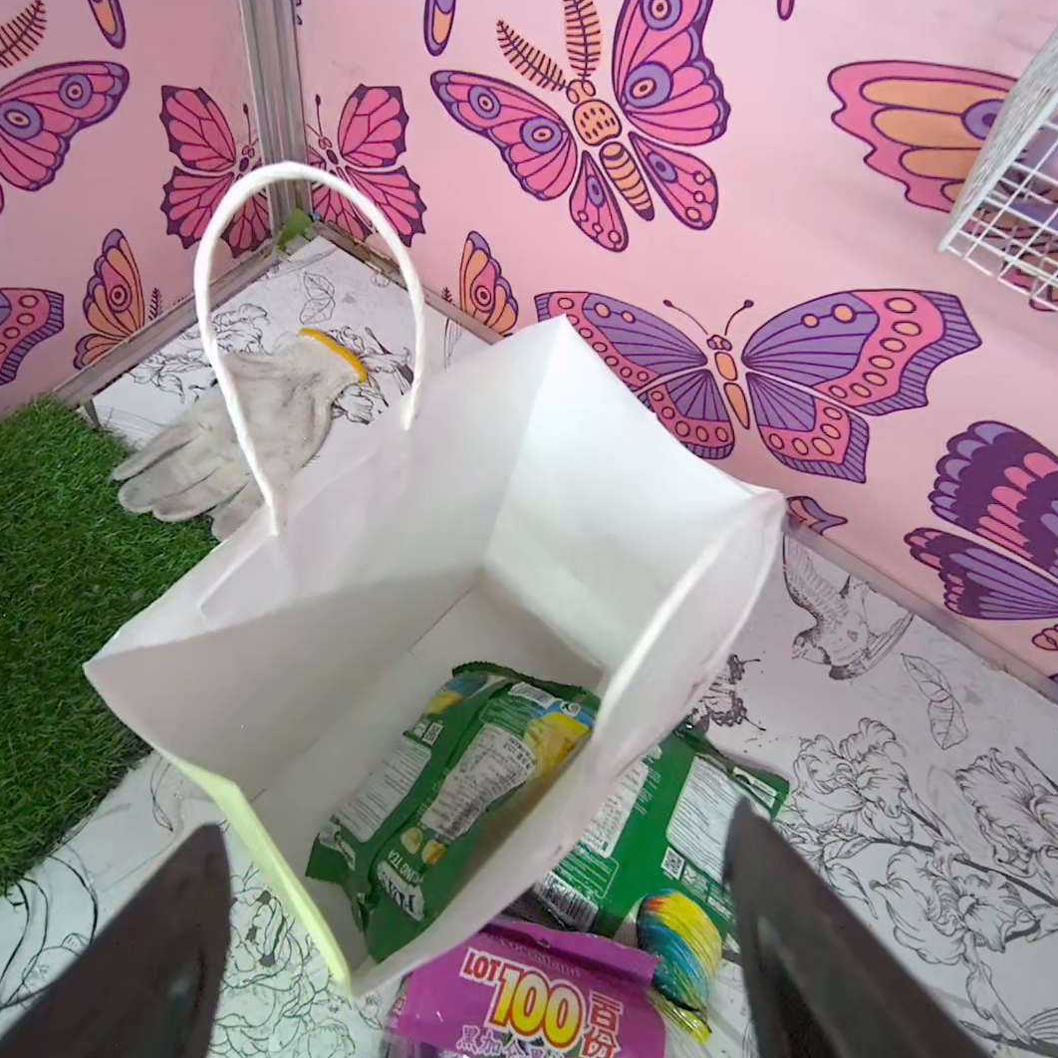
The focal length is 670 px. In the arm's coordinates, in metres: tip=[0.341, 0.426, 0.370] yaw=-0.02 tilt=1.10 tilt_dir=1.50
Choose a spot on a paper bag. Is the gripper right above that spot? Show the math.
Paper bag: at (367, 568)
Going straight down, the gripper lands at: (418, 962)
Error right in the image ≈ -0.033 m
Error up in the image ≈ 0.138 m
Image right, in the arm's axes = (cos(yaw), sin(yaw)) = (cos(-0.02), sin(-0.02)) = (1.000, -0.020)
Image up, in the arm's axes = (-sin(yaw), cos(yaw)) = (0.020, 1.000)
Move = error right × image right + error up × image up = -0.033 × (1.000, -0.020) + 0.138 × (0.020, 1.000) = (-0.030, 0.139) m
Goal = tip + move = (0.341, 0.426) + (-0.030, 0.139) = (0.311, 0.565) m
Distance to move = √((-0.030)² + 0.139²) = 0.142 m
Lined up (within 0.02 m)? 0.142 ≥ 0.02, so no
